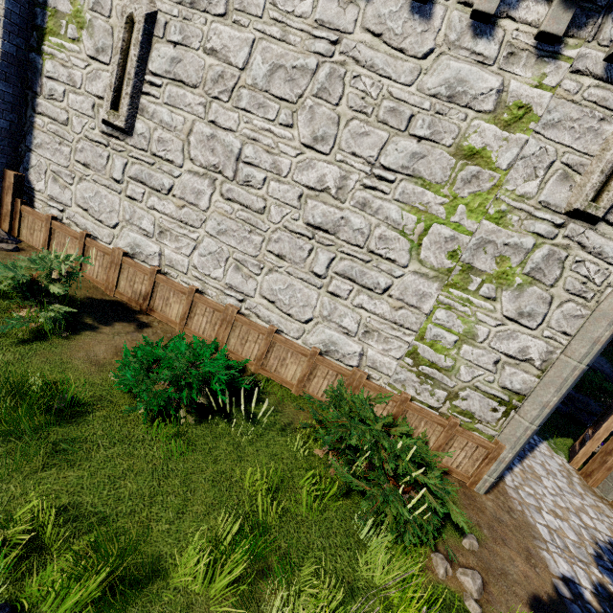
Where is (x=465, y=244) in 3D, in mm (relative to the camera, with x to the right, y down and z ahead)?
(2798, -1090, 5410)

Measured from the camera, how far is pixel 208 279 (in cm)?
681

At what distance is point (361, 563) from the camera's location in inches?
153

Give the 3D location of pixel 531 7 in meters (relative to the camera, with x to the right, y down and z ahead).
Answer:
(3.31, -4.41, 4.52)

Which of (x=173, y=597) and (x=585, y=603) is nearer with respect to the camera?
(x=173, y=597)

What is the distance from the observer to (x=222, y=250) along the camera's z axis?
657 centimetres

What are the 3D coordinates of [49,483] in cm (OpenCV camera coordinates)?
(-280, 192, 333)

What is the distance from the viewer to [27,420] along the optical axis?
3.70 m

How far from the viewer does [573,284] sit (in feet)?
16.8

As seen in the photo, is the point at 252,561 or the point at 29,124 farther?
the point at 29,124

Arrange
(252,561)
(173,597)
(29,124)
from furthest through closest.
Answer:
(29,124) > (252,561) > (173,597)

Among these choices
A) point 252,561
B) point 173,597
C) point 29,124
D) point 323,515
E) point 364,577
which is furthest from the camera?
point 29,124

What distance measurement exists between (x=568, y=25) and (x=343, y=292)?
5175 mm

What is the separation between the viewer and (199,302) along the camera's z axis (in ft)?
22.1

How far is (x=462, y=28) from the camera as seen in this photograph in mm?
4766

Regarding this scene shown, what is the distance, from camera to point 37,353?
486 centimetres

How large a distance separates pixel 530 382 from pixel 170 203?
799cm

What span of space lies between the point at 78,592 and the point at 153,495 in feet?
3.42

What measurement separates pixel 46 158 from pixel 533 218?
10254 millimetres

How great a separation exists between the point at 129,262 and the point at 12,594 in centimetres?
581

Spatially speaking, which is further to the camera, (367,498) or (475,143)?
(475,143)

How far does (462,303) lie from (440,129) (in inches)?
118

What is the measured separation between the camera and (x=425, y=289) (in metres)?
5.73
